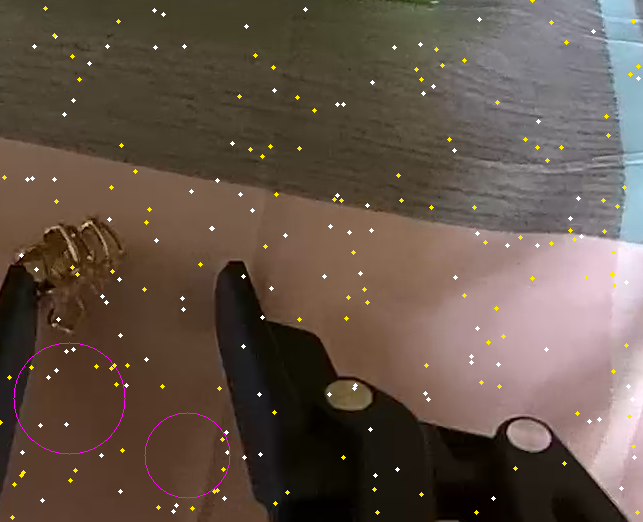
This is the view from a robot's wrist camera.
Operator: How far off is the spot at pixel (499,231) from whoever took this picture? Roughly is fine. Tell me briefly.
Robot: 14 cm.
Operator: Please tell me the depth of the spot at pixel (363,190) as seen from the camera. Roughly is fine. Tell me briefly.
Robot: The spot at pixel (363,190) sits about 14 cm away.
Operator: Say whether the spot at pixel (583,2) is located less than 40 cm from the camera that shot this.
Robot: yes
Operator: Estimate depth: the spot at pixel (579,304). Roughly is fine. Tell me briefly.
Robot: I'd say 14 cm.
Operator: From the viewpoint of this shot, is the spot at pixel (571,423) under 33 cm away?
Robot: yes
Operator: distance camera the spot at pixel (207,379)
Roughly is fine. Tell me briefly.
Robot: I'd say 13 cm.
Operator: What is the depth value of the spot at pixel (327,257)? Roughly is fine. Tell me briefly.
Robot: 14 cm from the camera.
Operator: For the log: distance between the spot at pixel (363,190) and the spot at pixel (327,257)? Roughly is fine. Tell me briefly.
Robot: About 2 cm, straight-line.
